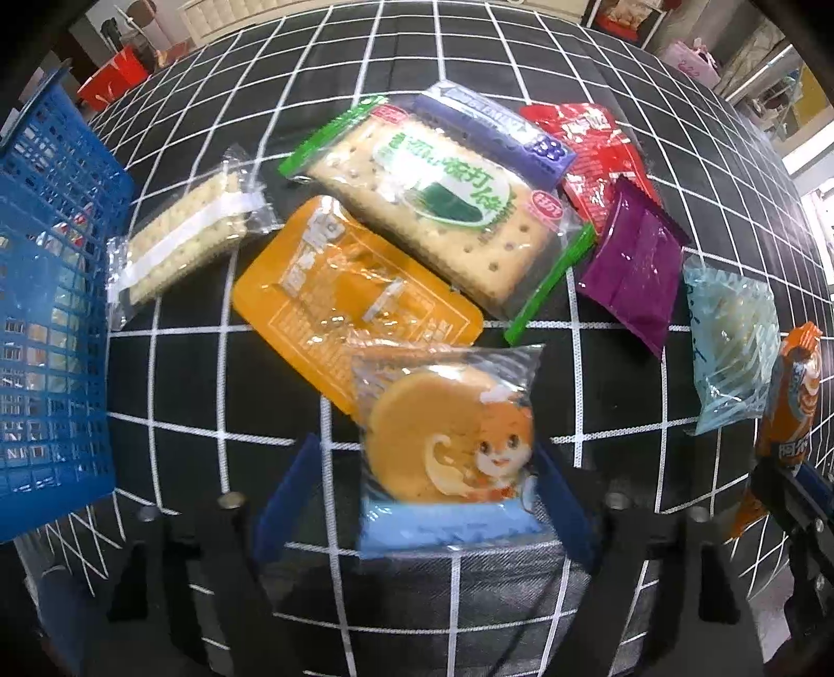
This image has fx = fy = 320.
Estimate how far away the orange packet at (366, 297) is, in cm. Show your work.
Actual size ≈ 5.8 cm
Edges: (301, 376), (403, 253)
Size in the image = √((403 - 301)² + (376 - 253)²) = 160 px
Depth = focal length × actual size / size in the image = 320 × 5.8 / 160 = 11.6 cm
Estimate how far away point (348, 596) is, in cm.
10.1
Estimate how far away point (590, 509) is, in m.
0.06
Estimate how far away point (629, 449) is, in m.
0.11
